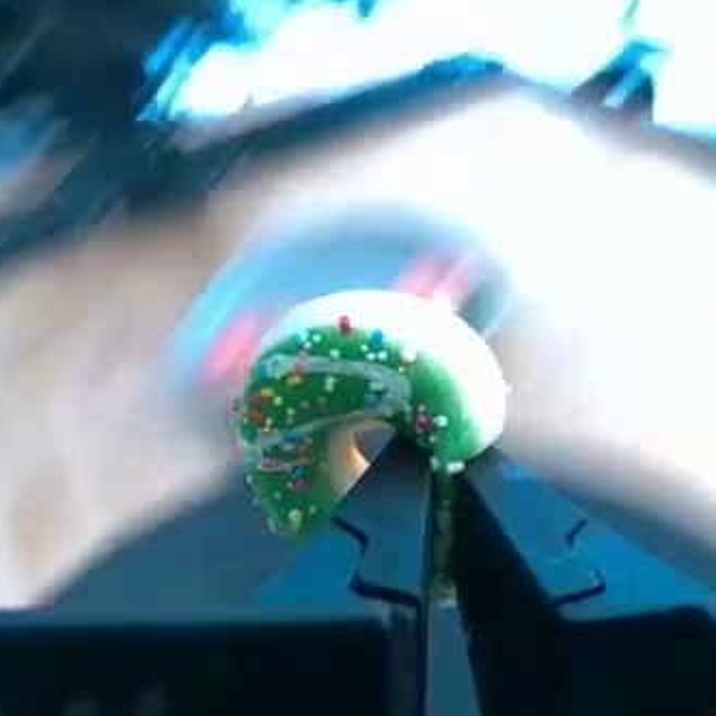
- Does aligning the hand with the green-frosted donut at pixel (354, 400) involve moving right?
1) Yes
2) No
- 2
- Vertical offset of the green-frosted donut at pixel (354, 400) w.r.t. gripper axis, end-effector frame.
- up 1.3 cm
